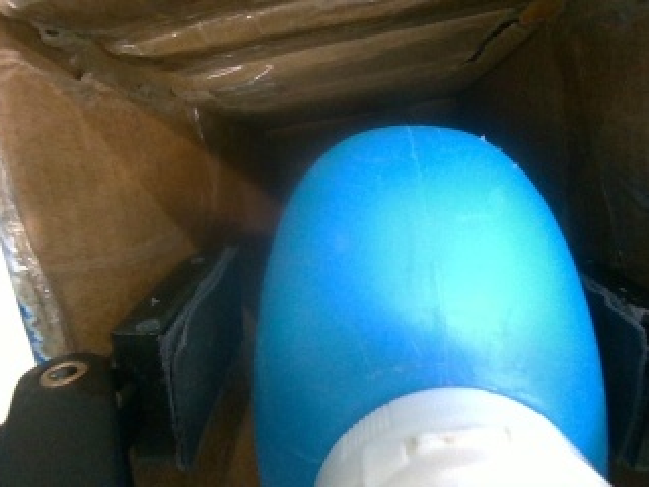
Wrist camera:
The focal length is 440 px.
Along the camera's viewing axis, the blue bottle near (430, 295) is 2.3 in out.
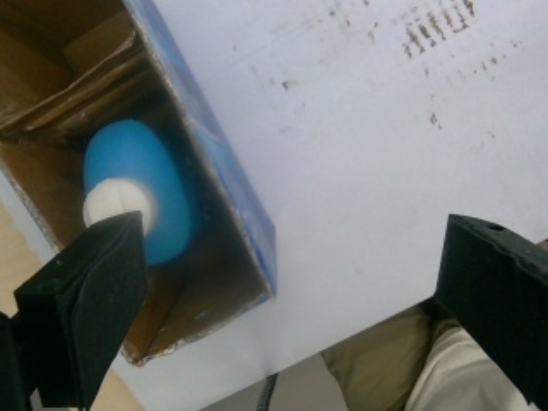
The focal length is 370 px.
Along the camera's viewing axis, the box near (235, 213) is 7.8 in out.
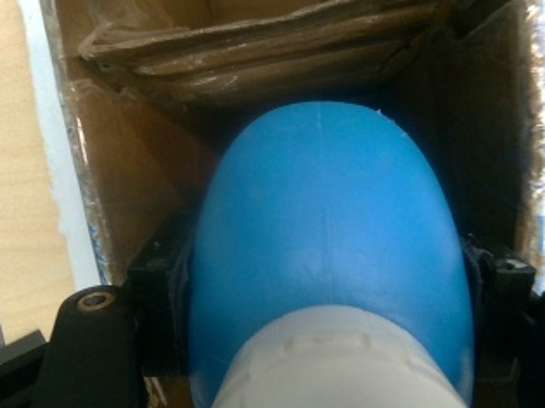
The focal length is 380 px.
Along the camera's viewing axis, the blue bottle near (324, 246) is 2.6 in out.
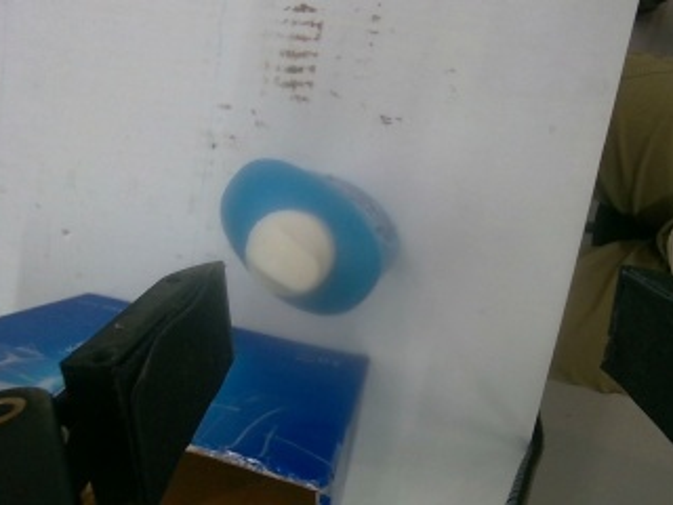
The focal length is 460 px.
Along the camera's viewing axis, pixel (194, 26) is 14.4 in out.
